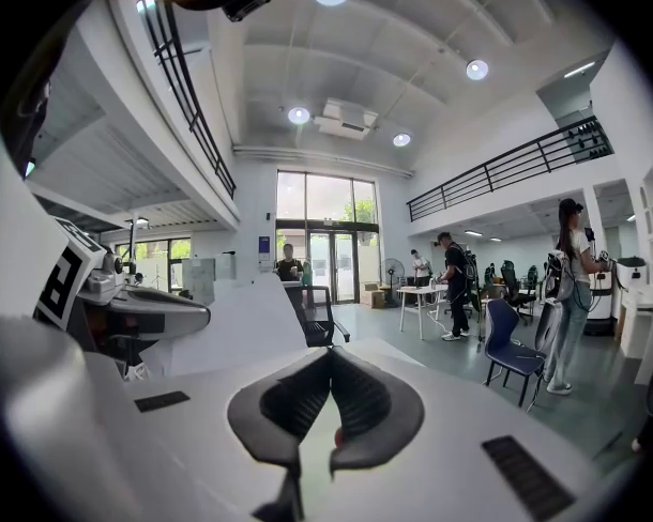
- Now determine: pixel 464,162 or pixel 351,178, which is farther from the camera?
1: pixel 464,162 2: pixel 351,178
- 2
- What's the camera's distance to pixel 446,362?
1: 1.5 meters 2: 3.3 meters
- 1
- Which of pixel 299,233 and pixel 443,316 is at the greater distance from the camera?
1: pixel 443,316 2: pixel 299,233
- 2
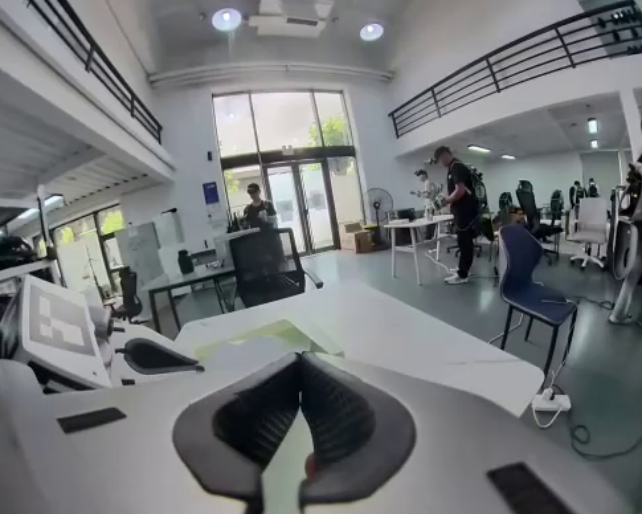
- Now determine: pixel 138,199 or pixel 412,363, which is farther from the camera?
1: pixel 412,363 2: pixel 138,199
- 2
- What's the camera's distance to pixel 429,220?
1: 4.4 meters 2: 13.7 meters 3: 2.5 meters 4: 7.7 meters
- 3
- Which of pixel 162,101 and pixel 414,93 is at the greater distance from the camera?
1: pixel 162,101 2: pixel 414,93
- 2
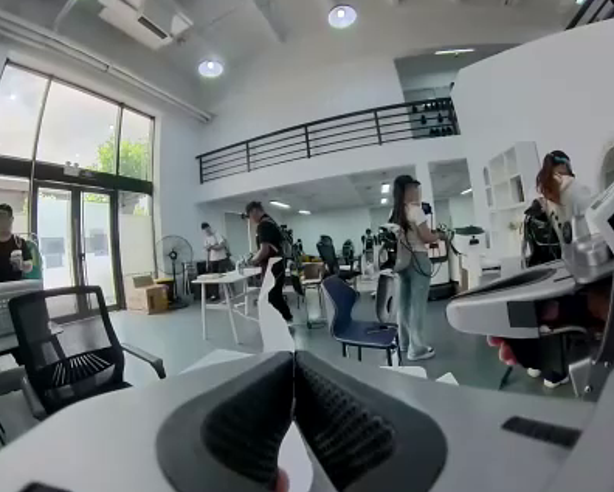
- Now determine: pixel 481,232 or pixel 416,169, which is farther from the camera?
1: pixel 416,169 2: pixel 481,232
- 1
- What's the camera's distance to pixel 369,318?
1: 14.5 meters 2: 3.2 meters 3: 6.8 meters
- 2
